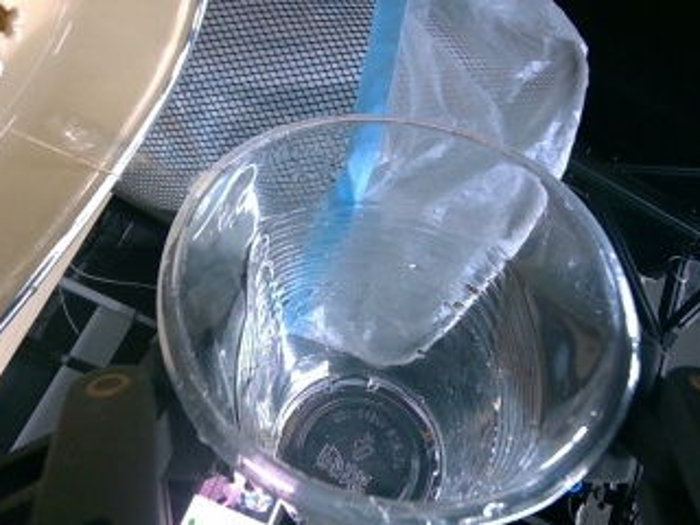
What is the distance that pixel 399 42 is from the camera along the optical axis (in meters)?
0.219

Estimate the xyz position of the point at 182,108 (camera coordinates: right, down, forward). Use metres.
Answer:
(-0.087, -0.080, 0.243)

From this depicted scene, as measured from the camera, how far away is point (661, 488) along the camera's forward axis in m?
0.069

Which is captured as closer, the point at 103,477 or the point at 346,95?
the point at 103,477

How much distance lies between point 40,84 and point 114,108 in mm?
16

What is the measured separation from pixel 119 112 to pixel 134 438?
89 millimetres

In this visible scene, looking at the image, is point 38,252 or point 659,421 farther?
point 38,252

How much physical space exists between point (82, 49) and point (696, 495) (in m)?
0.141

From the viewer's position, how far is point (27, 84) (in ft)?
0.343

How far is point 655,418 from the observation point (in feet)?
0.235

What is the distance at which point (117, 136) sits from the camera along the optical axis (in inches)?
4.56

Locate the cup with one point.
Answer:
(399, 329)

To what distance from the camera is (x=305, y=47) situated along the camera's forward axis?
22.7cm

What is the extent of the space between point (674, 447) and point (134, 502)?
0.067 meters

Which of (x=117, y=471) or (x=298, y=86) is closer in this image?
(x=117, y=471)

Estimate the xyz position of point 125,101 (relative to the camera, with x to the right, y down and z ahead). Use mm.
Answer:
(-56, -40, 117)

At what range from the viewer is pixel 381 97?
8.66 inches

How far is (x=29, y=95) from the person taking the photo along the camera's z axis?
106 mm
